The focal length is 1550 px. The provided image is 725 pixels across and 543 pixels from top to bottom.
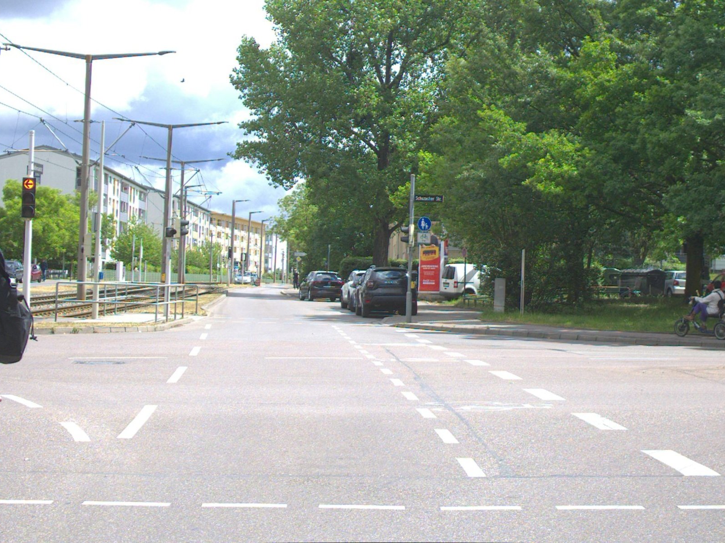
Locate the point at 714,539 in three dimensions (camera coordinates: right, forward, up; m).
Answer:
(1.87, 8.22, -1.41)

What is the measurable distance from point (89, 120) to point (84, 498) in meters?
52.6

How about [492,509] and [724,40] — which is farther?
[724,40]

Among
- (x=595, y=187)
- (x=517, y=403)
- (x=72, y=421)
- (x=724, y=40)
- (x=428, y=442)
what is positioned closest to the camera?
(x=428, y=442)

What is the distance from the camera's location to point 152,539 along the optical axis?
8152 mm

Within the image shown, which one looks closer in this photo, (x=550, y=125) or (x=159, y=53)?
(x=550, y=125)

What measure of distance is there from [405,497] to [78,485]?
213 cm

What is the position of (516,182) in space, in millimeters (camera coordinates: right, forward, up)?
(4492, 45258, 2586)

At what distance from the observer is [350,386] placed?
1832 cm

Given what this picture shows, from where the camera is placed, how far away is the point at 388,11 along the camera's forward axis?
7962cm

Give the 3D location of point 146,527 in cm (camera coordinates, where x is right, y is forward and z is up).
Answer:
(-118, 853, -140)

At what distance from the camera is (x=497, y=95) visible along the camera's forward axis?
51158mm

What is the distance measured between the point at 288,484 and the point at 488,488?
4.29 ft

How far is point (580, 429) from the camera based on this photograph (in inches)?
542

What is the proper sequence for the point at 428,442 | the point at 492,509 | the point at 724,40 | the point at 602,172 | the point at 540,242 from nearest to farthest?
the point at 492,509 → the point at 428,442 → the point at 724,40 → the point at 602,172 → the point at 540,242

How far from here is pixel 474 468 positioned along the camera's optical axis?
36.3 ft

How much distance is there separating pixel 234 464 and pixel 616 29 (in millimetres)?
35728

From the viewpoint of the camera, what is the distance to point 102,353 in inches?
967

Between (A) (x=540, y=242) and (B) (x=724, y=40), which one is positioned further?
(A) (x=540, y=242)

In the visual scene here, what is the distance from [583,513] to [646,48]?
35.1 metres

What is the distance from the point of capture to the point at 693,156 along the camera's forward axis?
3929 cm

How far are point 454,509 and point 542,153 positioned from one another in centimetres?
3381

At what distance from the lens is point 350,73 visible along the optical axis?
79.6 meters
